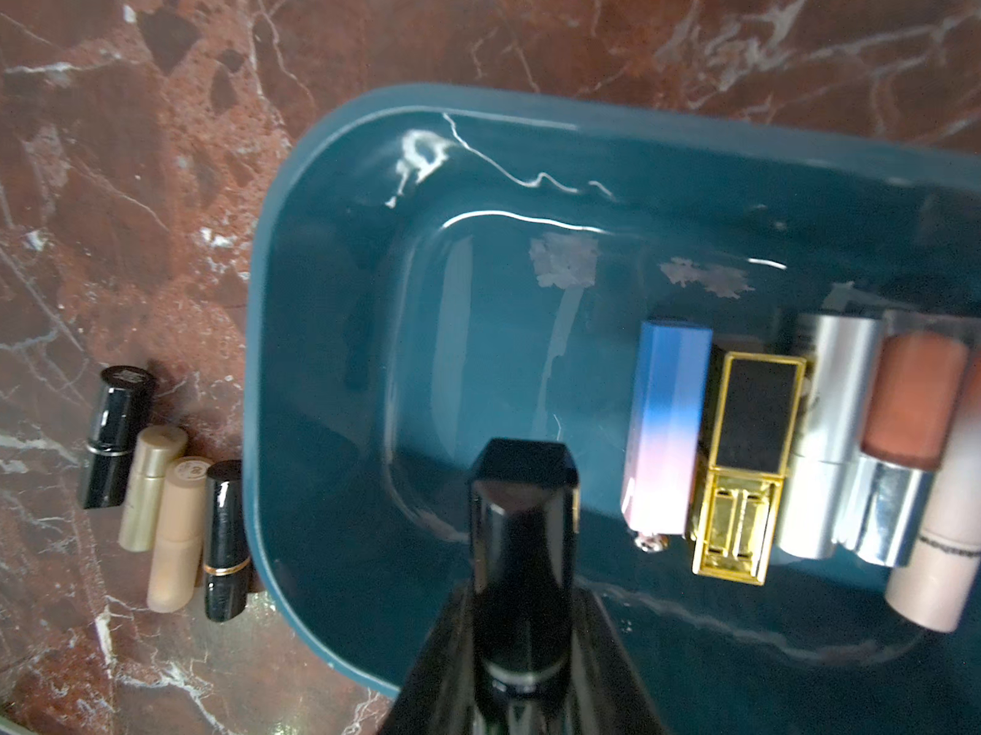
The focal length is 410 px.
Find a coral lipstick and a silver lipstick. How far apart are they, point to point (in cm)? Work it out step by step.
Coral lipstick: pixel (911, 414), depth ≈ 12.5 cm
Silver lipstick: pixel (825, 432), depth ≈ 12.9 cm
Gap across the image ≈ 2.4 cm
Depth gap = 12.9 - 12.5 = 0.4 cm
Straight-line distance = √(gap across the image² + depth gap²) = √(2.4² + 0.4²) = 2.4 cm
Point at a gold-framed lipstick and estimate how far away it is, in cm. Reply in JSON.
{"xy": [745, 457], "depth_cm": 13.5}
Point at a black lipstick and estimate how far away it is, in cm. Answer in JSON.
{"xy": [519, 528], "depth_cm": 6.9}
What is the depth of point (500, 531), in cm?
7.0
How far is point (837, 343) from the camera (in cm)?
12.5
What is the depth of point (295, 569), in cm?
13.6
